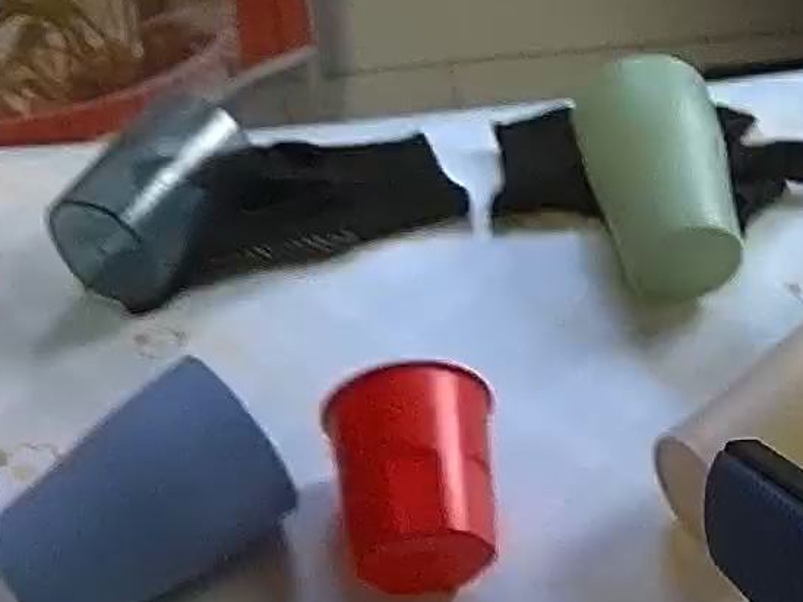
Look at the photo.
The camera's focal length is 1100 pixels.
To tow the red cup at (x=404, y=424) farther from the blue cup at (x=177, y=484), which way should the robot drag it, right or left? right
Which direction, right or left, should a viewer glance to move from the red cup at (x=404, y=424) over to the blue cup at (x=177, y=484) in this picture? left
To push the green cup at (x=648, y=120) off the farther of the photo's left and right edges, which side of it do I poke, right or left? right
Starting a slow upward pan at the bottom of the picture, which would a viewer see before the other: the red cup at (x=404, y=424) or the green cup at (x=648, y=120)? the red cup
